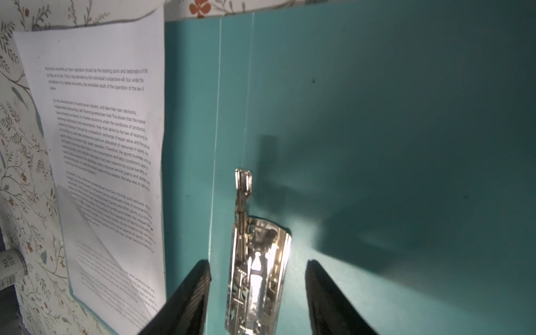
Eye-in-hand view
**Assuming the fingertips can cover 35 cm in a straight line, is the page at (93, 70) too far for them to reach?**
nope

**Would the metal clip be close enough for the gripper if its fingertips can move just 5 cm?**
yep

